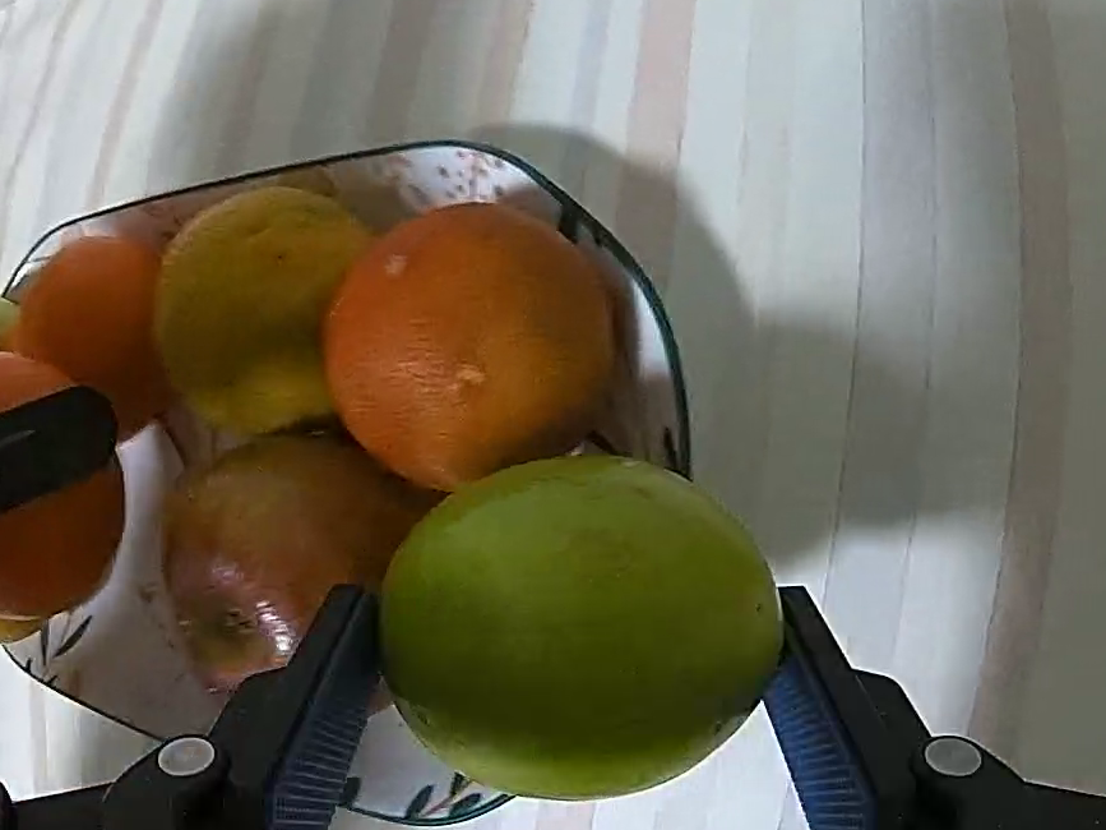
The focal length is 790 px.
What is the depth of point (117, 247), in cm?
19.5
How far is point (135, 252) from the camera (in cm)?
19.6
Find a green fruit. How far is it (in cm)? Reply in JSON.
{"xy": [582, 623], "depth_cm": 9.1}
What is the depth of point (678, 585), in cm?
9.3
